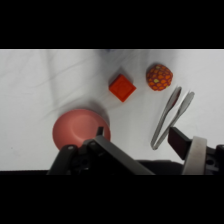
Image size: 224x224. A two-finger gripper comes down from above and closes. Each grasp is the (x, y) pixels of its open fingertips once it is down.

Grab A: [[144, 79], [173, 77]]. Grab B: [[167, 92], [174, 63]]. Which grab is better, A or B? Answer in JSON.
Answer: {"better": "A", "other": "slips"}

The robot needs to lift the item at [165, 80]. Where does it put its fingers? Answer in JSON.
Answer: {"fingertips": [[155, 93], [162, 61]]}

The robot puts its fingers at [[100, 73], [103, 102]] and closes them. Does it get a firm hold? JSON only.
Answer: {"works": false, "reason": "misses"}

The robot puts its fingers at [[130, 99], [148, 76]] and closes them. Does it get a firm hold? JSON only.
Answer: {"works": false, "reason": "slips"}

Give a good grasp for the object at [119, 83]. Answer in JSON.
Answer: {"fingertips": [[111, 78], [130, 96]]}

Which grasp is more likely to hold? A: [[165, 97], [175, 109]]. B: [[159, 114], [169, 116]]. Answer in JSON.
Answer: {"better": "A", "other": "slips"}

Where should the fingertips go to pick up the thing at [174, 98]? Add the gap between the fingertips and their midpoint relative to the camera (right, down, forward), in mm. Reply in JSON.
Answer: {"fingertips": [[165, 98], [176, 108]], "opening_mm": 57, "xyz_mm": [195, -33, 404]}

